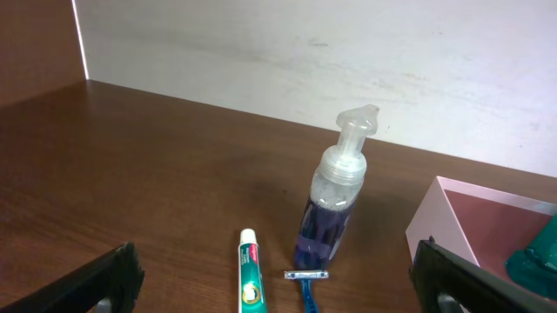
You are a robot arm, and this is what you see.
How far do I need to slide sideways to line up with the toothpaste tube at (250, 270)? Answer in a sentence. With respect to the gripper tips, the lateral displacement of the toothpaste tube at (250, 270) is 1.1 in left.
In the direction the fingers point, how far is the toothpaste tube at (250, 270) ahead of the jaws? Answer in a sentence. For the fingertips to be even with the toothpaste tube at (250, 270), the arm must advance 4.8 in.
Using the camera on my hand, how far up or down is the toothpaste tube at (250, 270) from where I point? Answer in a sentence. In the gripper's frame, the toothpaste tube at (250, 270) sits relative to its pointing line, up or down, at 5.6 in down.
